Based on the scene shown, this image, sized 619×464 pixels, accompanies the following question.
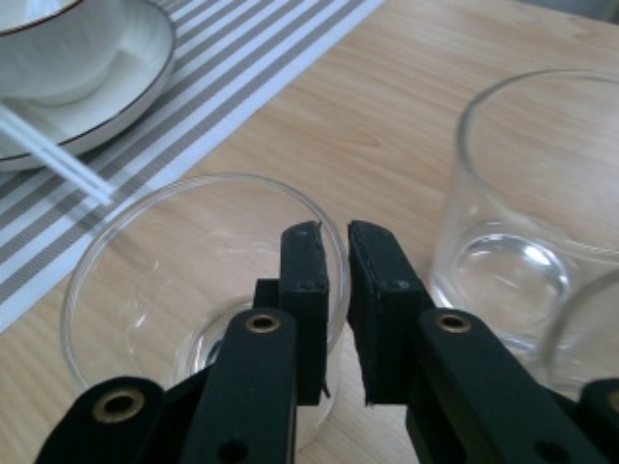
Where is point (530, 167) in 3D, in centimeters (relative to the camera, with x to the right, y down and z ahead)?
(8.5, -2.5, 16.3)

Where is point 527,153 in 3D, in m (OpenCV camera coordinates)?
(0.079, -0.029, 0.155)

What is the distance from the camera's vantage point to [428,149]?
0.786 ft

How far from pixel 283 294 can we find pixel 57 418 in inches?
6.25

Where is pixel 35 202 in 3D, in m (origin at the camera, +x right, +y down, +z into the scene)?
(-0.162, -0.018, 0.242)

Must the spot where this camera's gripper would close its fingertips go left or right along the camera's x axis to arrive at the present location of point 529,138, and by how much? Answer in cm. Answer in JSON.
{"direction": "right", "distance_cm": 7.1}

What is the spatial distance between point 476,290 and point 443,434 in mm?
108

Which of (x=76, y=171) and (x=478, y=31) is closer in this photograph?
(x=76, y=171)

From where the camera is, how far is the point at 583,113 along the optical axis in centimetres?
14.1

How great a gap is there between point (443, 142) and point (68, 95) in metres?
0.234

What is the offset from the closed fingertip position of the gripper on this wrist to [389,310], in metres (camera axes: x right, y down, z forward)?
(0.008, 0.005, -0.038)

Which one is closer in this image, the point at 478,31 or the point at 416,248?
the point at 416,248

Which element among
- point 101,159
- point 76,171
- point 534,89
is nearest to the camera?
point 534,89

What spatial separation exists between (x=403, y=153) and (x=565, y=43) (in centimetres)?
15.2

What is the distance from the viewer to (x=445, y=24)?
31.1cm

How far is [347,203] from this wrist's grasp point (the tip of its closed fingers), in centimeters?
11.3

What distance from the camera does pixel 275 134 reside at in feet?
0.844

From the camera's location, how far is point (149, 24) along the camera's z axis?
0.292 meters

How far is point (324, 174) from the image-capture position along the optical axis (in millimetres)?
235

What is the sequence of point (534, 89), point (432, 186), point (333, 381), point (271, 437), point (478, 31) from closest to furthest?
point (271, 437)
point (534, 89)
point (333, 381)
point (432, 186)
point (478, 31)

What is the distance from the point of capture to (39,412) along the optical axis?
0.172 meters

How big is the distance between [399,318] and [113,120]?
216 mm

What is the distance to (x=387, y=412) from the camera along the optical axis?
0.531ft

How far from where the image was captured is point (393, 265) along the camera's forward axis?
82 mm

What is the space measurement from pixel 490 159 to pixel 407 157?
0.088 metres

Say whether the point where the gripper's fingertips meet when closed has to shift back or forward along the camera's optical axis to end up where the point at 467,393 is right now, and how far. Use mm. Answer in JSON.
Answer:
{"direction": "back", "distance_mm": 58}

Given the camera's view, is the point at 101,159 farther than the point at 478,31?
No
